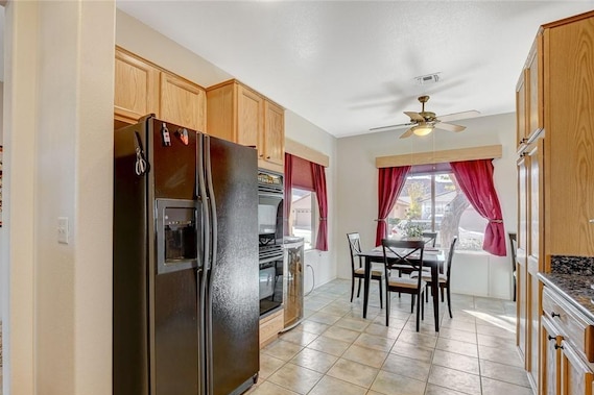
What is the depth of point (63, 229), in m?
1.444
